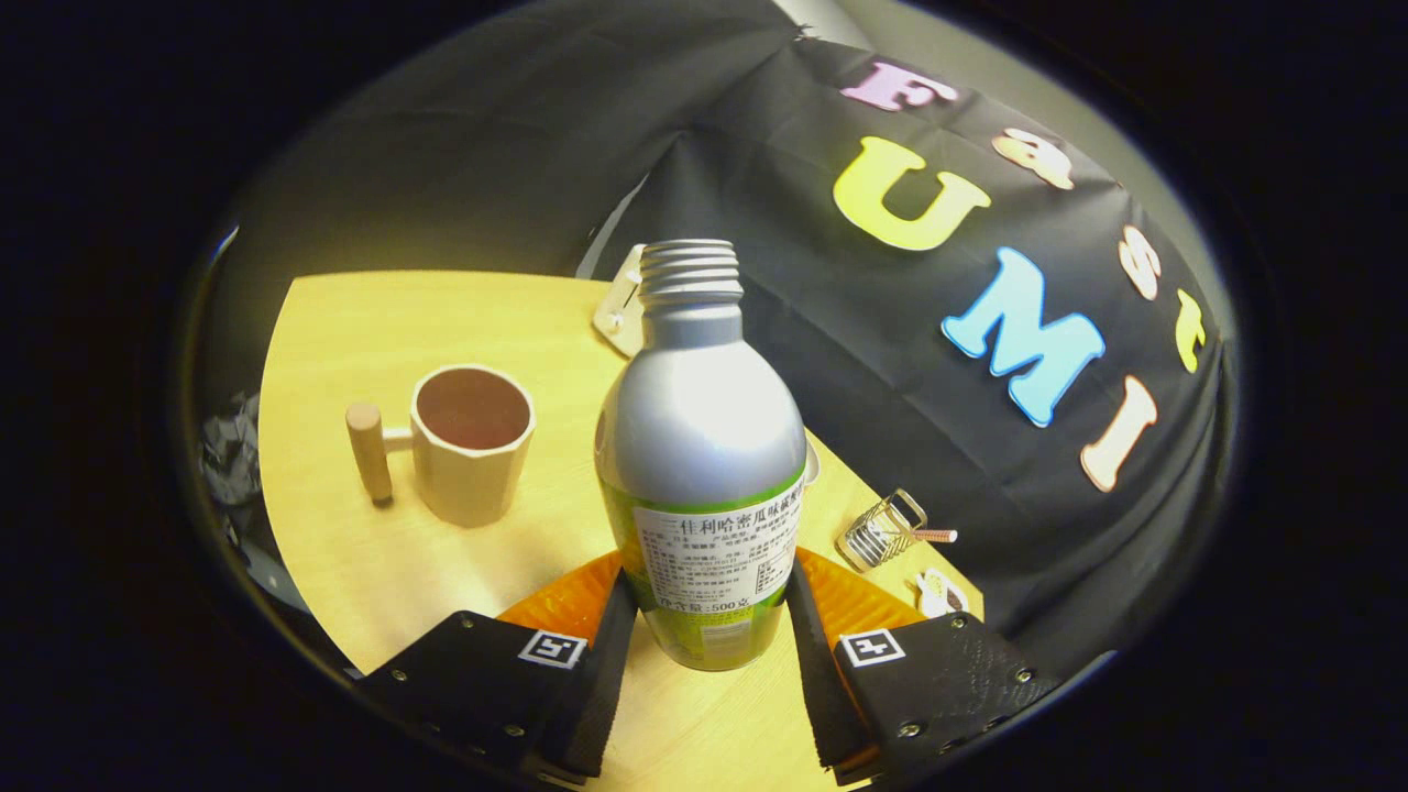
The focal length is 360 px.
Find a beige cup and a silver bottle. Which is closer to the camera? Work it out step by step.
Beige cup: pixel (466, 438), depth ≈ 24.2 cm
Silver bottle: pixel (701, 438), depth ≈ 8.0 cm
Compare the depths: 8.0 < 24.2
Closer to the camera: silver bottle
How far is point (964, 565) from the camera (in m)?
0.590
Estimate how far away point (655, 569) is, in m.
0.095
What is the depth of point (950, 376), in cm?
58.5
